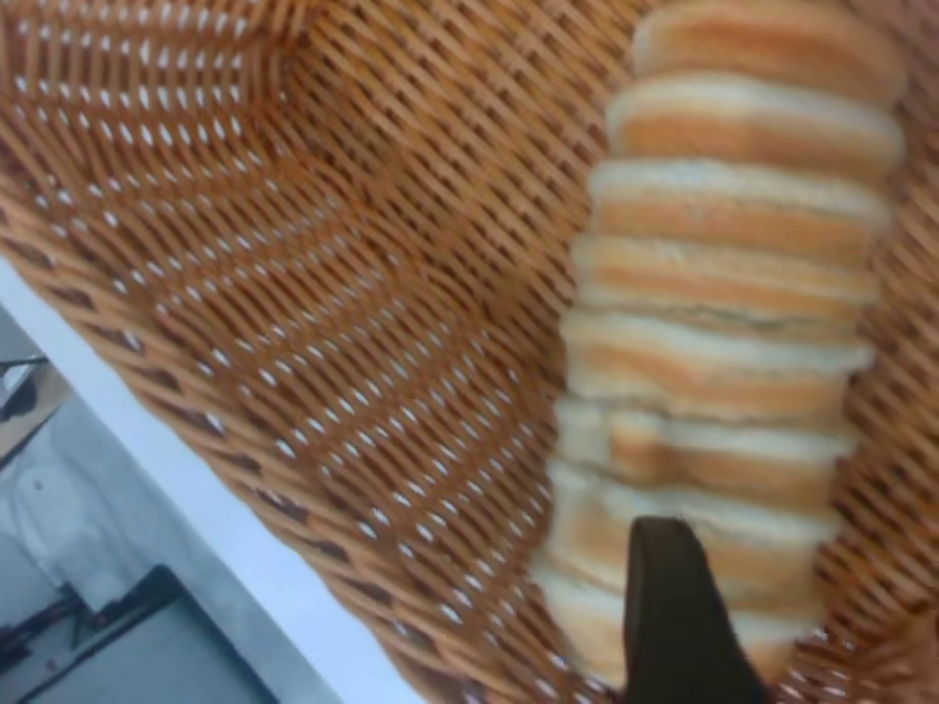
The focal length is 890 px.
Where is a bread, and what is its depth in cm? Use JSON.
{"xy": [816, 47], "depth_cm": 16.3}
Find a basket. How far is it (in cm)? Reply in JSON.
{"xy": [301, 211], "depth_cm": 23.4}
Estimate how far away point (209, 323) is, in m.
0.19
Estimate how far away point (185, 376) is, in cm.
18.2
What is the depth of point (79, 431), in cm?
71.9
